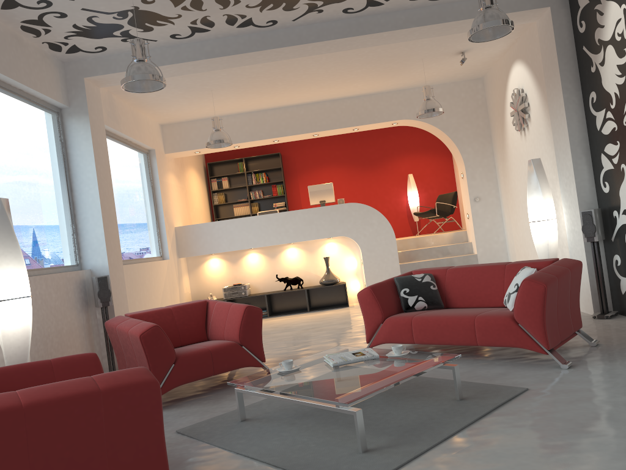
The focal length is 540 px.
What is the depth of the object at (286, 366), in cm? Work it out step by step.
Edge pixels: (277, 368), (299, 366)
Physical size ≈ 16.1 cm
Size in pixels = sqrt((299 - 277)^2 + (368 - 366)^2) = 22 px
Distance = focal length * physical size / size in pixels = 540 * 16.1 / 22 = 395.2 cm
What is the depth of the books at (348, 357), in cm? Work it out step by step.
Edge pixels: (325, 361), (377, 353)
Physical size ≈ 37.7 cm
Size in pixels = sqrt((377 - 325)^2 + (361 - 353)^2) = 53 px
Distance = focal length * physical size / size in pixels = 540 * 37.7 / 53 = 384.1 cm
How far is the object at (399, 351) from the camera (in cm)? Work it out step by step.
Edge pixels: (386, 353), (410, 351)
Physical size ≈ 16.5 cm
Size in pixels = sqrt((410 - 386)^2 + (353 - 351)^2) = 24 px
Distance = focal length * physical size / size in pixels = 540 * 16.5 / 24 = 371.2 cm
